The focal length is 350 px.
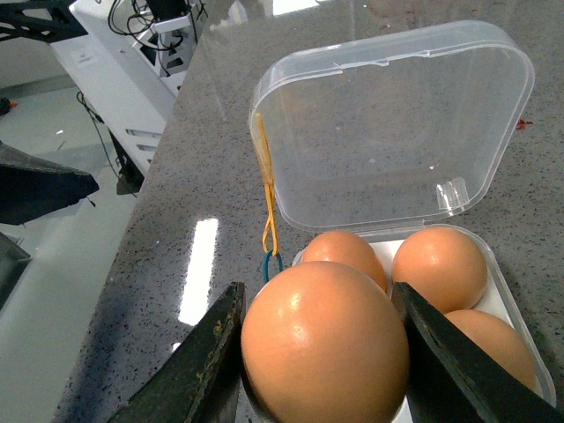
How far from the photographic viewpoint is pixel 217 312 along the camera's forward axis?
82mm

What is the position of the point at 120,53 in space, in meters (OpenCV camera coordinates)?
(-0.551, -0.551, 1.179)

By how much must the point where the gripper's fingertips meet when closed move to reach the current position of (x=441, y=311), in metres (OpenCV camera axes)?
(0.063, 0.020, 0.054)

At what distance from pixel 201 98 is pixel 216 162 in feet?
0.480

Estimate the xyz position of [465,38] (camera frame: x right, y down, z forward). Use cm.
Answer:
(6.0, -5.8, 11.3)

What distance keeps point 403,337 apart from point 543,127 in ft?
0.937

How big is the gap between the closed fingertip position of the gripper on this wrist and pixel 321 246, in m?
0.067

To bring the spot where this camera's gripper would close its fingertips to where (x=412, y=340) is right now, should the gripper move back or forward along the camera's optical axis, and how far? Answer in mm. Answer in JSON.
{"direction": "back", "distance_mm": 19}

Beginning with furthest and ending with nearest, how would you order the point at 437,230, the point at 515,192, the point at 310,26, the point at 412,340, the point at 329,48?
the point at 310,26 > the point at 515,192 > the point at 437,230 > the point at 329,48 > the point at 412,340

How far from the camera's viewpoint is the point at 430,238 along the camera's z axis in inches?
6.23

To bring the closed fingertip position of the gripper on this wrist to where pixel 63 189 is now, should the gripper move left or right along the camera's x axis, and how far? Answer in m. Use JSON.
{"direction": "left", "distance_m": 0.117}

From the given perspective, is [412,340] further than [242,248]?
No

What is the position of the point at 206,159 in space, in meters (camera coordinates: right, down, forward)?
(-0.075, -0.055, 0.345)

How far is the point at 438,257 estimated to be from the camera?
0.500 feet

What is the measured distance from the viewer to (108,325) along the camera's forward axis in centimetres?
23.6

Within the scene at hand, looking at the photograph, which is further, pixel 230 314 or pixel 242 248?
pixel 242 248

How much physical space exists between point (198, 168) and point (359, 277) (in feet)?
0.915

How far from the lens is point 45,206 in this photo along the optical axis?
0.183 m

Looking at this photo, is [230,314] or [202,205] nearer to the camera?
[230,314]

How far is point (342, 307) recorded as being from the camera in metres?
0.075

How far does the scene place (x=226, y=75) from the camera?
474 mm

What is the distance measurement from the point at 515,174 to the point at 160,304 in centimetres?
26.7

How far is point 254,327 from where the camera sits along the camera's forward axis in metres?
0.079

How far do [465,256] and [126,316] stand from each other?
211mm

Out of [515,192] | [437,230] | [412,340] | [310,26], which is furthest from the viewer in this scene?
[310,26]

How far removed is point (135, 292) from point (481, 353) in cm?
23.4

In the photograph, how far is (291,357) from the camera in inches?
2.82
